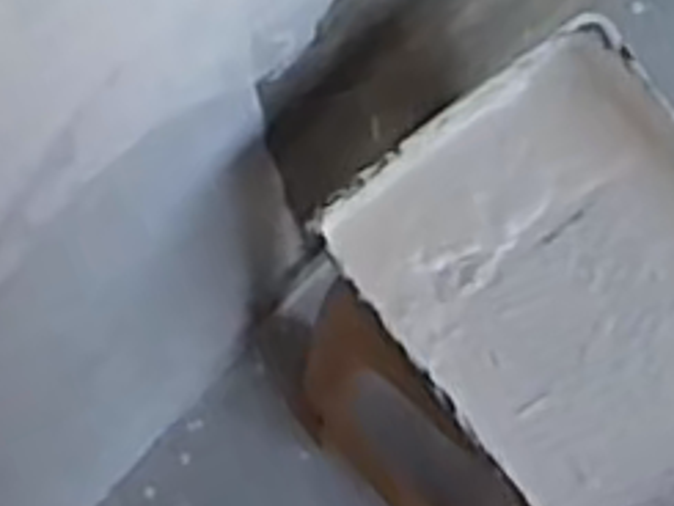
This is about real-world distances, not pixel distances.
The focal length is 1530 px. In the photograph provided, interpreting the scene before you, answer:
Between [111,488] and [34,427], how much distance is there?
357mm

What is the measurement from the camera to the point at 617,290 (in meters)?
1.13

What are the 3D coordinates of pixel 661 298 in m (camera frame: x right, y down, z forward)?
(0.243, 0.034, 1.131)

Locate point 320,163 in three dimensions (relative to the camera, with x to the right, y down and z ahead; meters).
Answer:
(-0.013, -0.076, 1.314)

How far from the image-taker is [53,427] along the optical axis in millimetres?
1267

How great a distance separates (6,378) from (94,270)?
0.09 metres

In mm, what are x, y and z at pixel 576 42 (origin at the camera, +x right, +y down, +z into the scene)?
(178, -157, 1126)

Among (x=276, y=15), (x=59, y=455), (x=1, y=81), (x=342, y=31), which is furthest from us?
(x=59, y=455)

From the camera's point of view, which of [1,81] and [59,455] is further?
[59,455]

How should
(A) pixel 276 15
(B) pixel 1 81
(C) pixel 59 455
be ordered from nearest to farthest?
(B) pixel 1 81
(A) pixel 276 15
(C) pixel 59 455

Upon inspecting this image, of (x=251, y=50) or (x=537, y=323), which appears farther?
(x=537, y=323)

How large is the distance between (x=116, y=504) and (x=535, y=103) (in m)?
0.66

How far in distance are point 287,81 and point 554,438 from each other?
1.051 ft

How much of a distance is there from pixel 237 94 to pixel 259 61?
0.106ft

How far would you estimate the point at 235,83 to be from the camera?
1.04 m

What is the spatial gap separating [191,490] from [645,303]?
0.58 metres

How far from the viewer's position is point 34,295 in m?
1.01

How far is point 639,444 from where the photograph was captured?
43.11 inches

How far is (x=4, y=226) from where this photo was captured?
91.6cm

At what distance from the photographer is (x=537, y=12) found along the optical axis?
1503mm

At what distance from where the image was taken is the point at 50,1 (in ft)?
2.54

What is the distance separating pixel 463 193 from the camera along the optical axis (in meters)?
1.13
